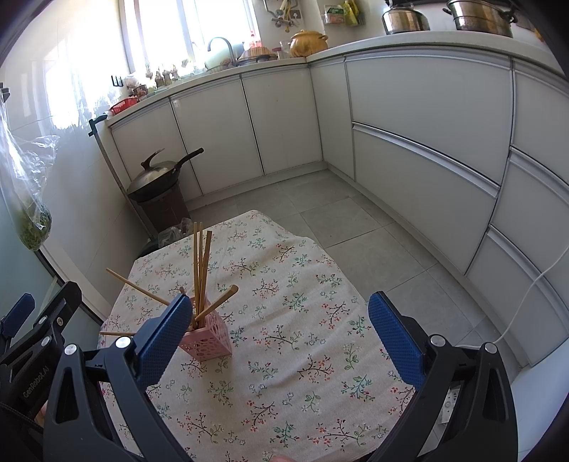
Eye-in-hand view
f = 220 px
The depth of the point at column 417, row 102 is 0.49 m.
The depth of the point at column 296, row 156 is 1.34 m.
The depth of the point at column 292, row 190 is 1.32 m.
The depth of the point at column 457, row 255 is 0.54 m.
